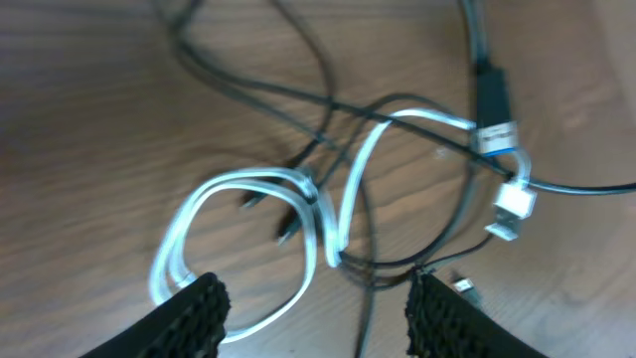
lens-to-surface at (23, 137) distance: 0.17m
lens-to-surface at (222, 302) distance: 0.09m
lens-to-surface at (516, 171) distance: 0.39m
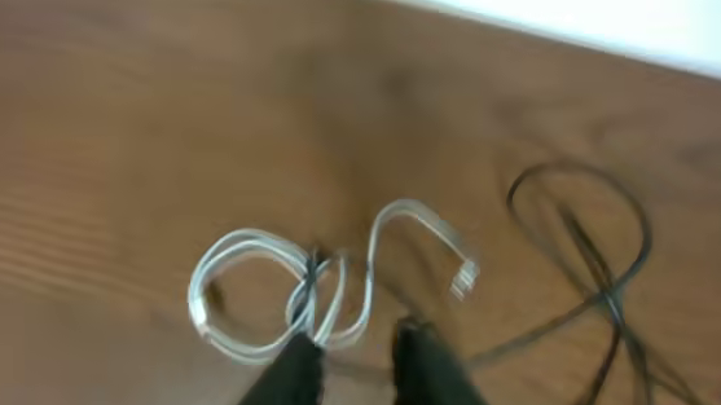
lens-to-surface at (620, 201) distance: 0.39m
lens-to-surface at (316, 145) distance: 0.37m
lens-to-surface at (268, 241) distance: 0.35m
